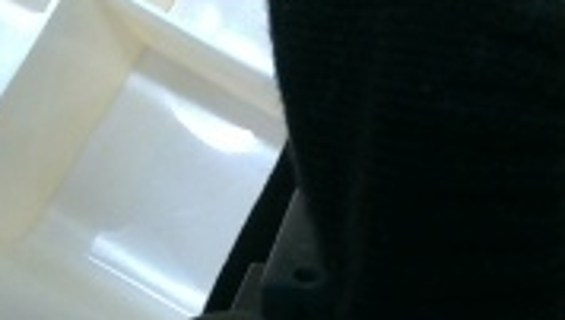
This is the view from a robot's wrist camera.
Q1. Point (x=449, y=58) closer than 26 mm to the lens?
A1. no

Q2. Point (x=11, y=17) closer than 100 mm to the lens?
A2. no

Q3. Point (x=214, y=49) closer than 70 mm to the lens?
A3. no

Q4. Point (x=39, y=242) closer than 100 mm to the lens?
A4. no

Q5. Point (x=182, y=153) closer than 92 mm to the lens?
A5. no

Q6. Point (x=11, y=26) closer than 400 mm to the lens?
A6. yes

